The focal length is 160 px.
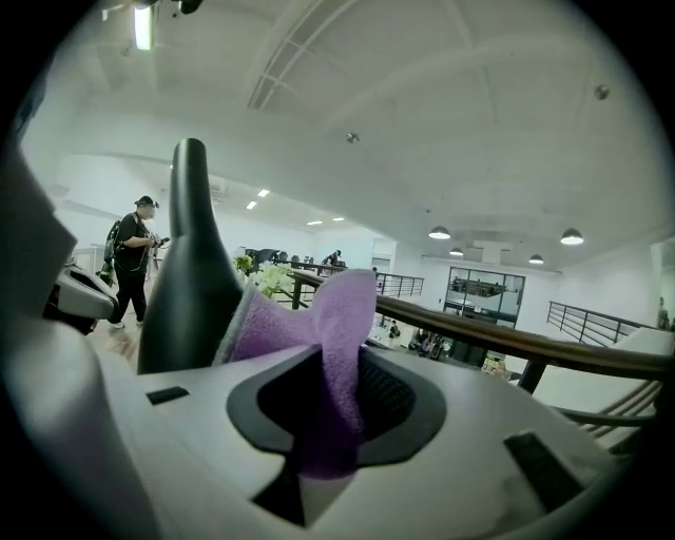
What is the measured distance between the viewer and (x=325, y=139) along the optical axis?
2492 mm

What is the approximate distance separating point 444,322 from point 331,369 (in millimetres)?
532

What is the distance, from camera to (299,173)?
8.098ft

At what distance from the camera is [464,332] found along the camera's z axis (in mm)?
408

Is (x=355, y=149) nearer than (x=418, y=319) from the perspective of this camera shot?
No

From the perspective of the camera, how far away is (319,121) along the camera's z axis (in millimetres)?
2228

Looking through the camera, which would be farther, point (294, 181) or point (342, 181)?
point (342, 181)

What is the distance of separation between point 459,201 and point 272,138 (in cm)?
429.3

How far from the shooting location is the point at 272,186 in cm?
230.6

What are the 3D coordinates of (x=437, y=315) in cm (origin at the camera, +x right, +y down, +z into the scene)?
(34.2, 17.1, 49.1)

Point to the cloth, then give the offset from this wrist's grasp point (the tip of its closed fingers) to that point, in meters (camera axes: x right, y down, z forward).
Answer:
[329, 336], offset (0.001, -0.008, -0.011)

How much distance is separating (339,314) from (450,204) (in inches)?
186.53

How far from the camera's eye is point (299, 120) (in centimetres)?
213.9

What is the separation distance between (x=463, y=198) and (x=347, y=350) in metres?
4.610

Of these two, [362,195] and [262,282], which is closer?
[262,282]

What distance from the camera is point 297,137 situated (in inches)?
88.34

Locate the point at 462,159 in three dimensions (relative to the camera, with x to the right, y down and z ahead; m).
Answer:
(2.319, -2.017, 2.200)

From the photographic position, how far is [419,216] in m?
4.455
